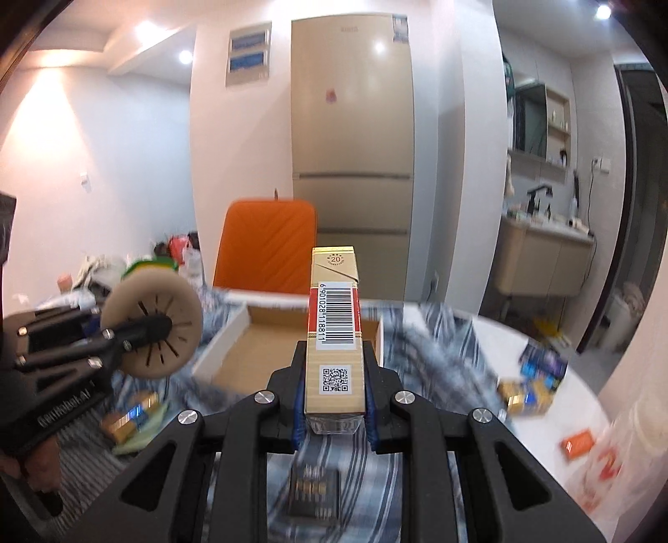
**Check whether the distance from the camera to the gold-and-red cigarette carton @ [333, 334] exceeds 4.1 cm. Write 1 for yes and 0 for no.**
1

**Quick one: the black packet @ [315, 493] or the open shallow cardboard box @ [234, 347], which is farther out from the camera? Reply in plain English.**
My answer is the open shallow cardboard box.

**Estimate the camera's range to the spot at [538, 240]. Roughly is fine. Reply in plain English.**
Its depth is about 103 cm.

**Could you estimate how far the spot at [429, 297] is from the camera? Roughly is fine. Reply in plain English.**
Depth: 155 cm.

**Assess if the spot at [136, 214] is at a larger distance from the camera than the spot at [468, 341]. Write 1 for yes and 0 for no.**
1

**Quick sanity check: the spot at [512, 242] more than 220 cm out from the camera? Write 1 for yes and 0 for no.**
0

**Which object, the spot at [280, 81] or the spot at [471, 359], has more distance to the camera? Reply in plain English.**
The spot at [280, 81] sits farther back.

**How much distance lies between the open shallow cardboard box @ [234, 347] and the spot at [512, 242], point to point? Roughly is fine. Reply in plain English.**
Approximately 134 cm.

